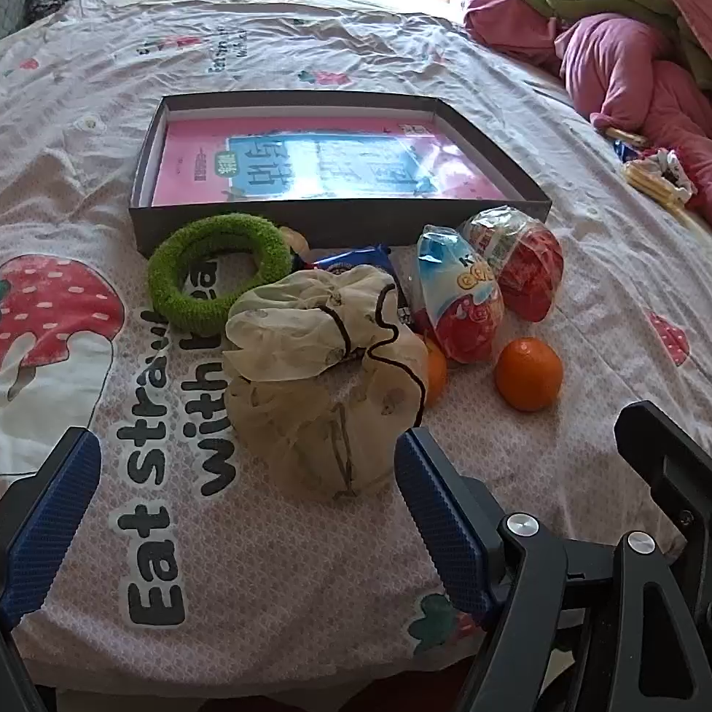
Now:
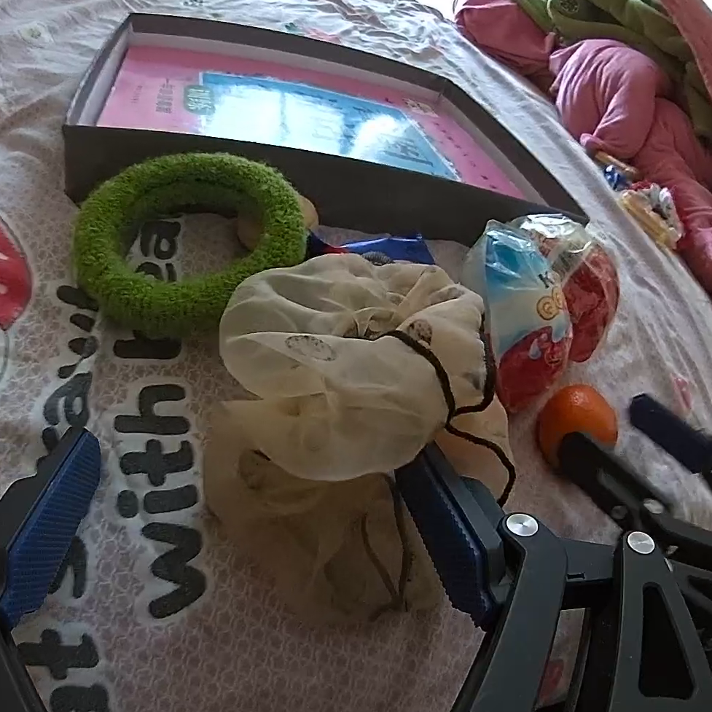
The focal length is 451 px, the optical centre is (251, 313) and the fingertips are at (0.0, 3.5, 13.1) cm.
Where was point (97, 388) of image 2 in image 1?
[170, 366]
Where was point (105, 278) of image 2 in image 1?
[168, 302]
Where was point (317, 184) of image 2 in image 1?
[311, 220]
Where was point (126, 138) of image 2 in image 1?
[173, 211]
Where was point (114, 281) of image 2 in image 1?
[174, 303]
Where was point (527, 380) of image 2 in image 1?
[461, 335]
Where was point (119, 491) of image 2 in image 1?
[184, 423]
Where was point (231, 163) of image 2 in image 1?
[239, 219]
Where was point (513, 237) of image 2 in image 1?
[442, 234]
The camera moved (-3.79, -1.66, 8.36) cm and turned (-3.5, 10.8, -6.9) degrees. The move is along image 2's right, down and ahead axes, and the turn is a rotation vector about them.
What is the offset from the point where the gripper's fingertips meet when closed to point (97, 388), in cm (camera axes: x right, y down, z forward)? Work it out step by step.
Match in image 1: (170, 366)
Lens distortion: small
Without the rotation = (170, 366) rotated by (3.5, -10.8, 6.9) degrees = (74, 324)
Disparity in y = 324 − 388 = -64 px
Pixels from centre = 324 − 313 = 11 px
Depth = (focal length × move down − pixels from centre × move ahead) ÷ disparity = (451 × (-1.66) − 11 × 8.36) ÷ (-64) = (-748.66 − 91.96) ÷ (-64) = -840.62 ÷ (-64) = 13.1 cm
Right of the camera ≈ -4.7 cm
Down from the camera ≈ 2.3 cm
Offset = (right, down, depth) − fingertips = (-4.7, 2.3, 13.1) − (0.0, 3.5, 13.1) = (-4.7, -1.2, 0.0) cm
Between the fingers? maybe
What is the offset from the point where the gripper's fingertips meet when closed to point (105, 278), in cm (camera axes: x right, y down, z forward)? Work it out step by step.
Match in image 1: (168, 302)
Lens distortion: too large to triangulate
Depth ≈ 13.7 cm
Right of the camera ≈ -4.6 cm
Down from the camera ≈ -1.1 cm
Offset = (right, down, depth) − fingertips = (-4.6, -1.1, 13.7) − (0.0, 3.5, 13.1) = (-4.6, -4.6, 0.6) cm
Between the fingers? no
